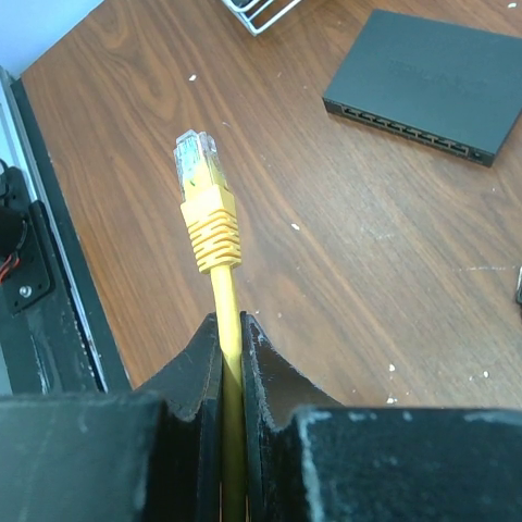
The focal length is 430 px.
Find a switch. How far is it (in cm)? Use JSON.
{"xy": [440, 82], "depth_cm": 36.2}
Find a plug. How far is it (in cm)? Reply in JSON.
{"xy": [194, 152], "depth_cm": 12.5}
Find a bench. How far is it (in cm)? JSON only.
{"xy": [315, 273], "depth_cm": 39.1}
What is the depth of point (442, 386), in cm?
33.1
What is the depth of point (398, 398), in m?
0.341
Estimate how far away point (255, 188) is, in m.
0.436
